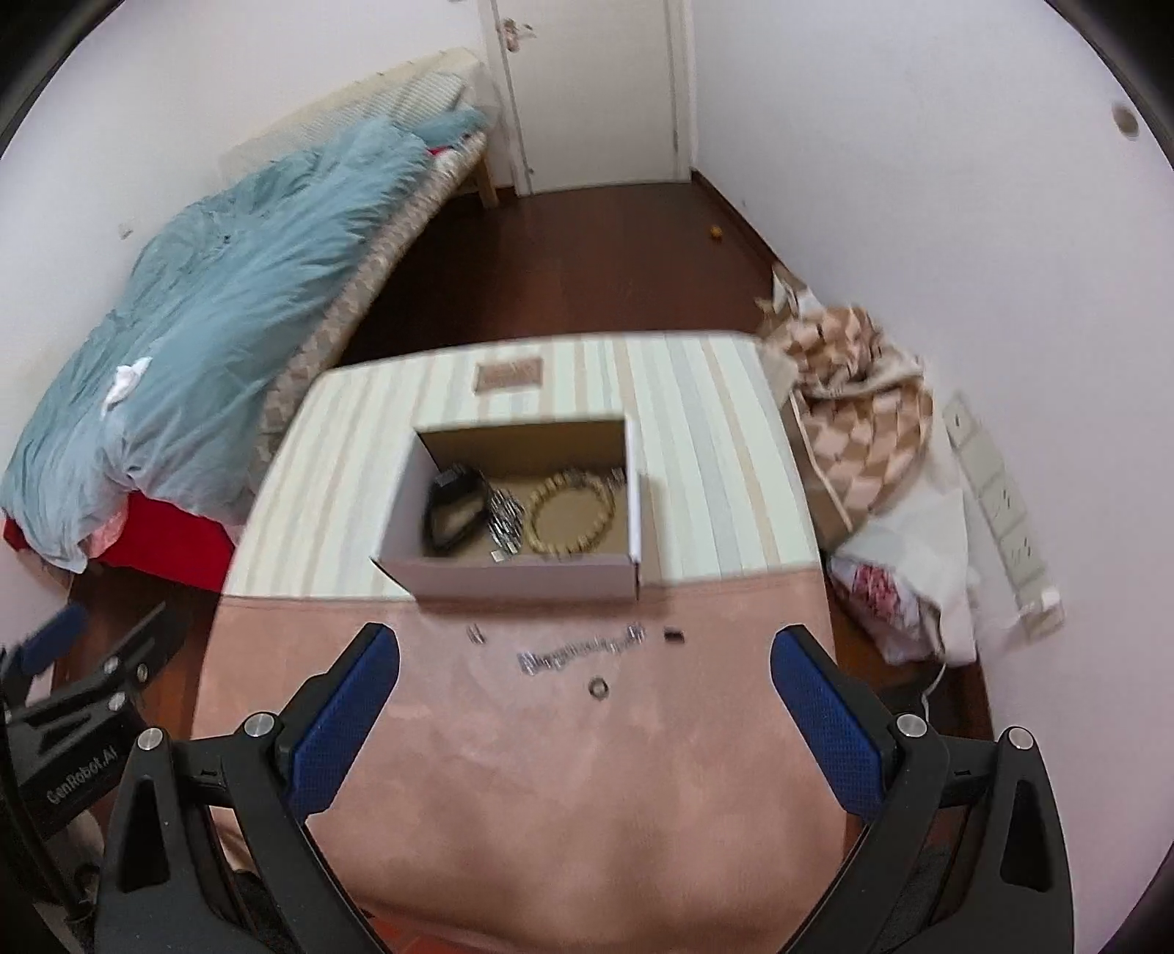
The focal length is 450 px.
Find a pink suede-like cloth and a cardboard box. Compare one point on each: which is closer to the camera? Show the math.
Pink suede-like cloth: at (507, 809), depth: about 25.0 cm
Cardboard box: at (515, 455), depth: about 37.3 cm
Compare the depths: 25.0 < 37.3
Answer: pink suede-like cloth
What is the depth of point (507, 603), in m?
0.336
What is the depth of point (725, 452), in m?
0.394
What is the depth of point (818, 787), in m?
0.232
